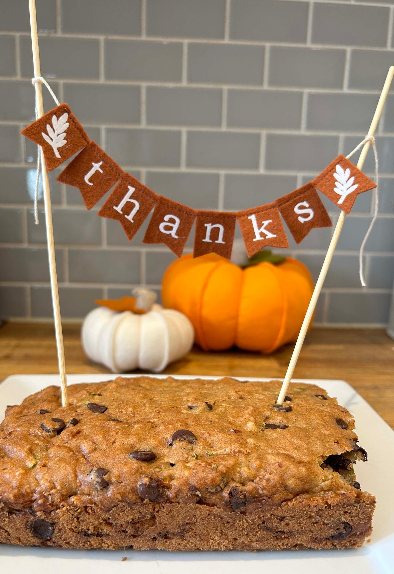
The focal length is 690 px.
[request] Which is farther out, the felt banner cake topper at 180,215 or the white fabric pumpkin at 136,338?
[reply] The white fabric pumpkin
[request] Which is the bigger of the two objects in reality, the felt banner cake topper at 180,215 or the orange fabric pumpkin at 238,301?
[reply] The felt banner cake topper
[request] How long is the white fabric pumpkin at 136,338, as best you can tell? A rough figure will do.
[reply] 10 cm
